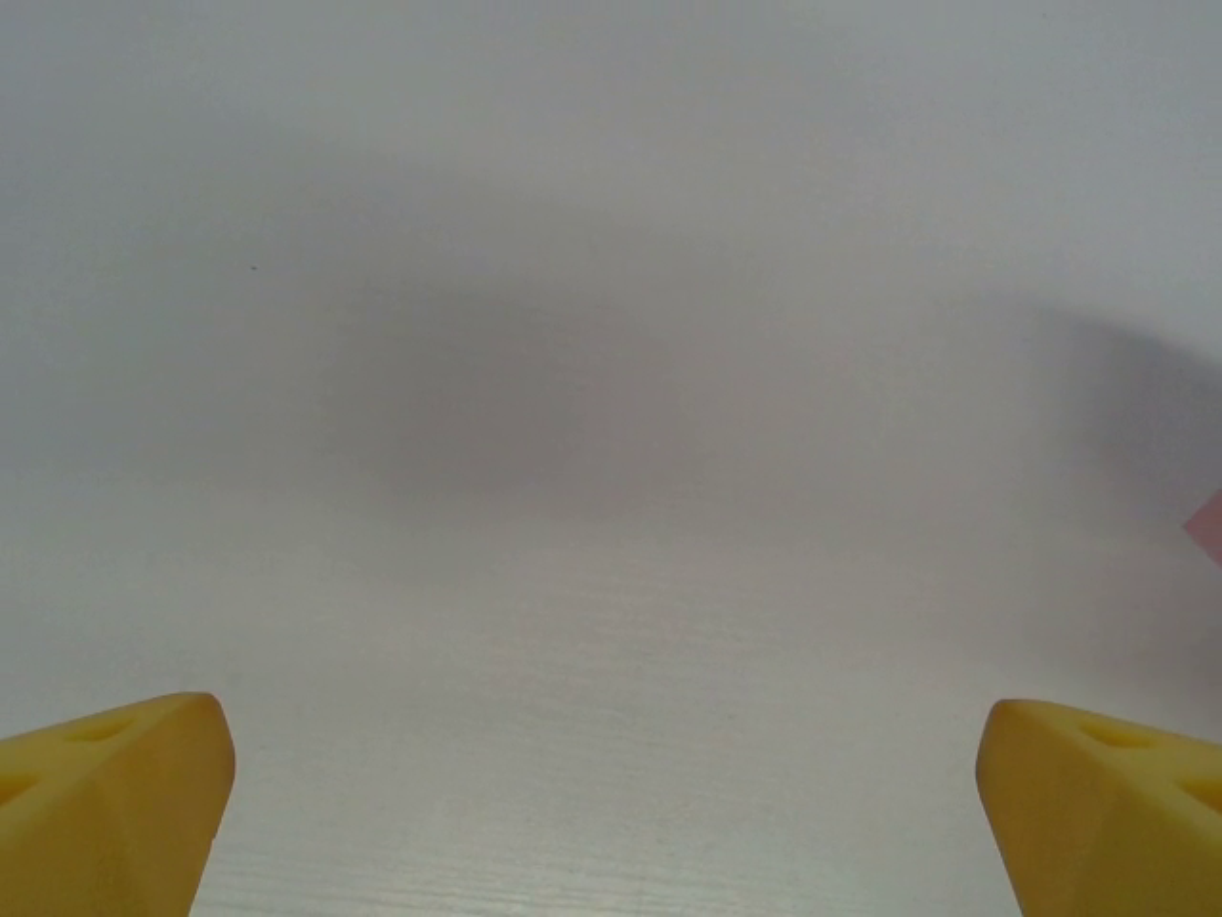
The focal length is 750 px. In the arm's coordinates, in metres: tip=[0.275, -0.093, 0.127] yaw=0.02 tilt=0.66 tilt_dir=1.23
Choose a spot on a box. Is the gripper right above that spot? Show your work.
Box: pixel (1207, 522)
Going straight down, the gripper lands at: (507, 649)
Gap right in the image ~ 0.243 m
Gap up in the image ~ 0.036 m
Image right, in the arm's axes = (cos(yaw), sin(yaw)) = (cos(0.02), sin(0.02)) = (1.000, 0.020)
Image up, in the arm's axes = (-sin(yaw), cos(yaw)) = (-0.020, 1.000)
Move = gap right * image right + gap up * image up = 0.243 * (1.000, 0.020) + 0.036 * (-0.020, 1.000) = (0.242, 0.041) m
Target = tip + move = (0.275, -0.093) + (0.242, 0.041) = (0.517, -0.052) m
Distance to move = sqrt(0.242**2 + 0.041**2) = 0.245 m
Lined up (within 0.02 m)? 0.245 >= 0.02, so no
